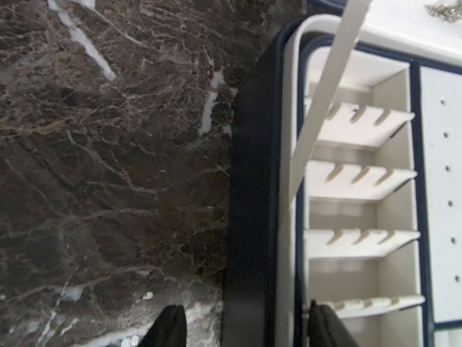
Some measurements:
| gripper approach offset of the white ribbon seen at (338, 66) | 0.7 inches |
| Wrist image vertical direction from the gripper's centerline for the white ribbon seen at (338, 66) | up |
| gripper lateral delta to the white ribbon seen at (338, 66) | right 1.0 inches |
